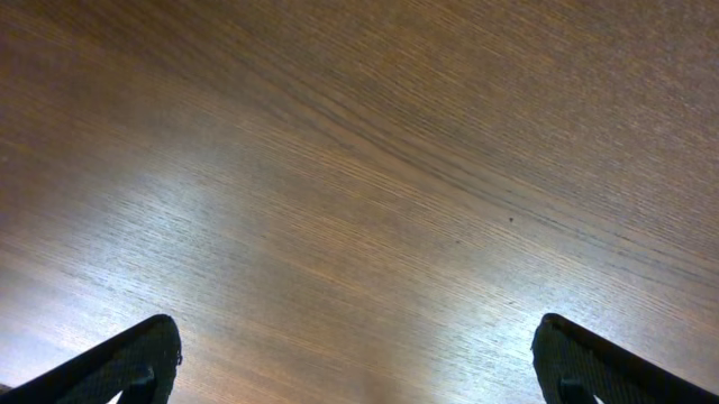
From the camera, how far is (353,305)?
0.945 ft

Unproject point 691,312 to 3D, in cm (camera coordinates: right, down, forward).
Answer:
(24.1, 8.0, 26.3)

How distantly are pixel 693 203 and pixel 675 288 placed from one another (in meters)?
0.066

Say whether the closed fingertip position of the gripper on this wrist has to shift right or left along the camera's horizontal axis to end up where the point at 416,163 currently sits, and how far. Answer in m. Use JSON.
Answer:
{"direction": "right", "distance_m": 0.037}

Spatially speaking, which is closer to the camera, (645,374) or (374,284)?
(645,374)

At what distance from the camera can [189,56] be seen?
227mm

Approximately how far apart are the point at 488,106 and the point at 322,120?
4.05 inches

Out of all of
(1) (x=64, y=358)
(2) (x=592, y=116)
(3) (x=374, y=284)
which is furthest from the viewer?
(1) (x=64, y=358)

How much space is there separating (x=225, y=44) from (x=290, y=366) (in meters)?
0.262

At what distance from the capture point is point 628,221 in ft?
0.790

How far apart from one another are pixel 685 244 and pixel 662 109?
3.83 inches

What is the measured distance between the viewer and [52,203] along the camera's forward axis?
279mm

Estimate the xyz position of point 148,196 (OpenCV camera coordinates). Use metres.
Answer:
(-0.157, -0.005, 0.268)

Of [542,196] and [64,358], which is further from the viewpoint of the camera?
[64,358]

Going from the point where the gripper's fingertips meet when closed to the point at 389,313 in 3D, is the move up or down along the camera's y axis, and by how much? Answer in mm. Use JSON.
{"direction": "down", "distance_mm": 54}

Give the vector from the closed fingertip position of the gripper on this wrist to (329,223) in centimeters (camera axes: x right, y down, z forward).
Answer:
(-2.1, -1.9, 16.7)

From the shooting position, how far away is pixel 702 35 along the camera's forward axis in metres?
0.197

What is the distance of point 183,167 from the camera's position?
0.257 m

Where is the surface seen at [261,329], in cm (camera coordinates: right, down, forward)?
(-8.4, 10.7, 30.7)

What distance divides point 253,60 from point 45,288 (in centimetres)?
27.9

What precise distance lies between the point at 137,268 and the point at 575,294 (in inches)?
13.42

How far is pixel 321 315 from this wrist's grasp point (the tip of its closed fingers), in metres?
0.210

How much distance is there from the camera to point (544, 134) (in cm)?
22.5

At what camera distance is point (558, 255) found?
255mm

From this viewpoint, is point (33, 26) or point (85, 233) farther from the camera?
point (85, 233)

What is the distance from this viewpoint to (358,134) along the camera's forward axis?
236 millimetres

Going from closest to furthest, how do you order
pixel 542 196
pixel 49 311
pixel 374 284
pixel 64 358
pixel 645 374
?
pixel 645 374 → pixel 542 196 → pixel 374 284 → pixel 49 311 → pixel 64 358
